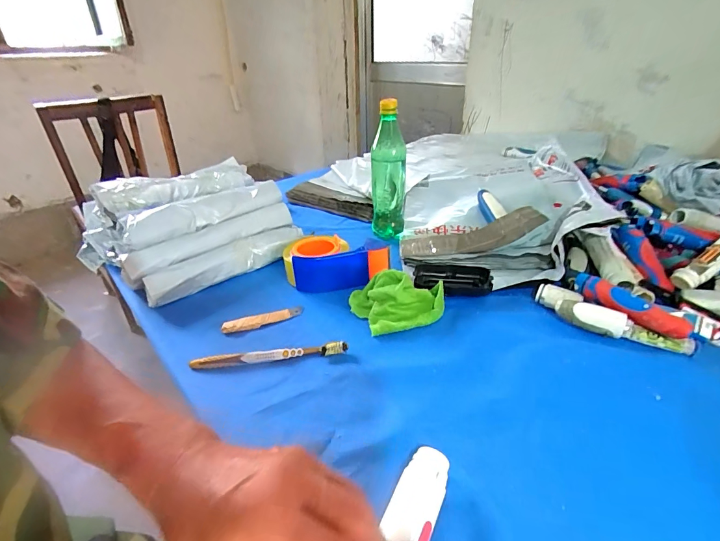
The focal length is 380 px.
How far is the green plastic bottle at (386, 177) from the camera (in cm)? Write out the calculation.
Edge pixels: (388, 98), (388, 239)
True size across the view ≈ 25.7 cm
Size in the image = 239 - 98 = 141 px
Distance = focal length · true size / size in the image = 380 · 25.7 / 141 = 69.3 cm
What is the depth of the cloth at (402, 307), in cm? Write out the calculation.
Edge pixels: (350, 309), (443, 288)
True size across the view ≈ 13.2 cm
Size in the image = √((443 - 350)² + (309 - 288)²) = 95 px
Distance = focal length · true size / size in the image = 380 · 13.2 / 95 = 52.8 cm
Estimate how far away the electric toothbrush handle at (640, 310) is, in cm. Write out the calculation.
Edge pixels: (572, 279), (692, 336)
True size across the view ≈ 16.2 cm
Size in the image = √((692 - 572)² + (336 - 279)²) = 133 px
Distance = focal length · true size / size in the image = 380 · 16.2 / 133 = 46.3 cm
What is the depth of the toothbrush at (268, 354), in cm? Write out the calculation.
Edge pixels: (189, 365), (347, 347)
True size across the view ≈ 19.2 cm
Size in the image = √((347 - 189)² + (365 - 347)²) = 159 px
Distance = focal length · true size / size in the image = 380 · 19.2 / 159 = 45.9 cm
